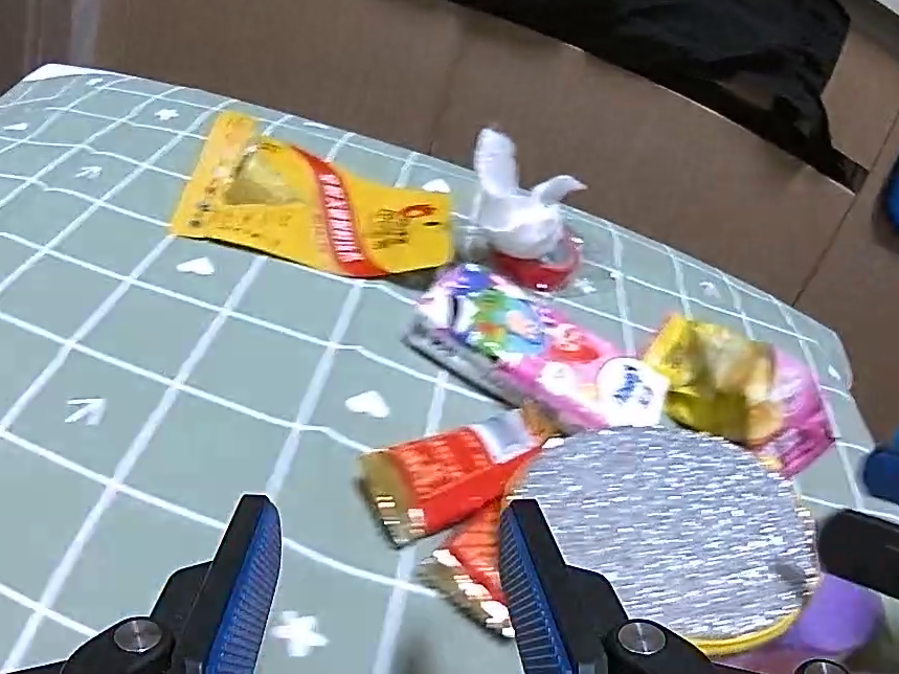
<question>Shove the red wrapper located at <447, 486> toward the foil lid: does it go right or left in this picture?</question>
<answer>right</answer>
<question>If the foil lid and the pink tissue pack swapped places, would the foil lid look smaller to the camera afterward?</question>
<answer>yes</answer>
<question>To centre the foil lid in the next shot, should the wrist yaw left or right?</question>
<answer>right</answer>
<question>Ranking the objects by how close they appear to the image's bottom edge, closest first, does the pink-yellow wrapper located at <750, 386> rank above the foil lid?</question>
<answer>no</answer>
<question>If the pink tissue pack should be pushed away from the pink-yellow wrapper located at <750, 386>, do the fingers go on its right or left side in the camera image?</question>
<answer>right</answer>
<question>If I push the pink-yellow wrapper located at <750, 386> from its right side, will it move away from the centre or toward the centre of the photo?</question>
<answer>toward the centre</answer>
